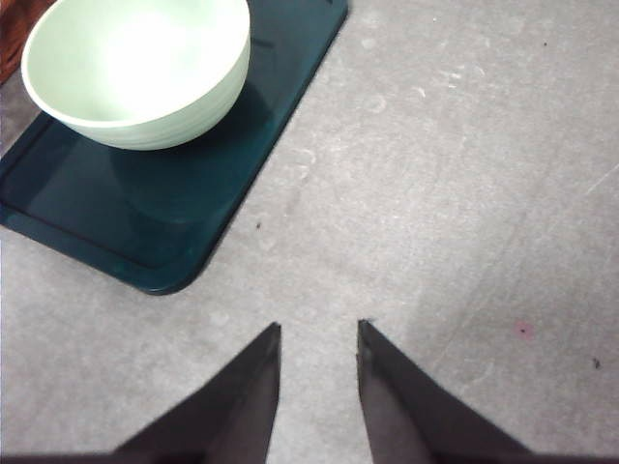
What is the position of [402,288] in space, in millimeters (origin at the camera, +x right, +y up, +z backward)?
(47, -32, -244)

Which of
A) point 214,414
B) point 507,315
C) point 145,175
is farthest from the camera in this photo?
point 145,175

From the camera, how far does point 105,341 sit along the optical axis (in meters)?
0.24

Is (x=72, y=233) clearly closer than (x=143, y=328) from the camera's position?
No

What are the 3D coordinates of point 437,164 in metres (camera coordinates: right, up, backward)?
(0.075, 0.041, -0.274)

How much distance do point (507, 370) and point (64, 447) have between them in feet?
0.75

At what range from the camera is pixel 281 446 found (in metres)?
0.22

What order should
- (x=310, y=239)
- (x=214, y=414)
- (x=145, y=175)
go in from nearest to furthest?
(x=214, y=414) → (x=310, y=239) → (x=145, y=175)

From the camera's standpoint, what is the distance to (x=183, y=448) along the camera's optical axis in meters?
0.07

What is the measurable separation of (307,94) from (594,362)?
23.4 centimetres

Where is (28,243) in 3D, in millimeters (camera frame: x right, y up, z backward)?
(-179, -8, -272)

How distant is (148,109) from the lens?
301 millimetres

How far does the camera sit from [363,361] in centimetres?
10.5

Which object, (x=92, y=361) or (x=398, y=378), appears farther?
(x=92, y=361)

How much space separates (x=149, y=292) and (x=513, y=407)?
0.658 ft

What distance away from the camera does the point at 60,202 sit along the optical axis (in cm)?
27.7

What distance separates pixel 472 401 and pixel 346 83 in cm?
21.5

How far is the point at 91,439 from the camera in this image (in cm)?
22.3

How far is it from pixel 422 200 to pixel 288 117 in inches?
4.20

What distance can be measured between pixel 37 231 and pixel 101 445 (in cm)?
13.2

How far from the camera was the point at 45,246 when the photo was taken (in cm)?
27.0

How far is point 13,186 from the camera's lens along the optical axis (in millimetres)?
285
